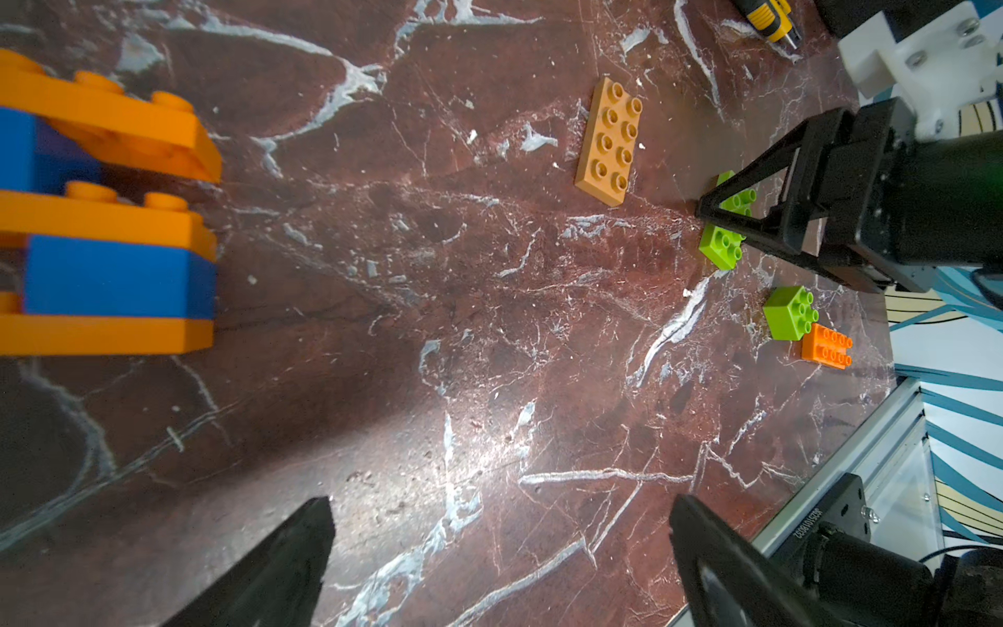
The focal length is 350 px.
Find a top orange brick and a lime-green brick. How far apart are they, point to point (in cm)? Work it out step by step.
Top orange brick: at (151, 136), depth ≈ 10.2 cm
Lime-green brick: at (789, 310), depth ≈ 28.2 cm
Offset across the image ≈ 33.8 cm
Depth offset = 28.2 - 10.2 = 18.0 cm
Straight-line distance = √(offset across the image² + depth offset²) = √(33.8² + 18.0²) = 38.3 cm
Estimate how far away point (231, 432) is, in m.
0.132
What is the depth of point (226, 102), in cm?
13.4
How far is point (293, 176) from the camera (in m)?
0.143
